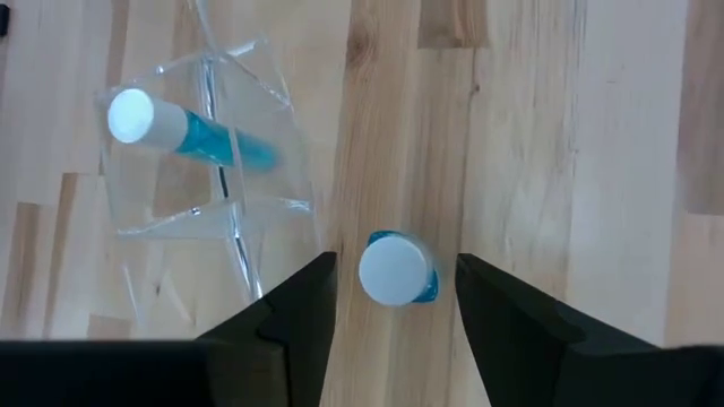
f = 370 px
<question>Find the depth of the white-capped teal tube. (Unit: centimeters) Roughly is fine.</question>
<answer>11 centimeters</answer>
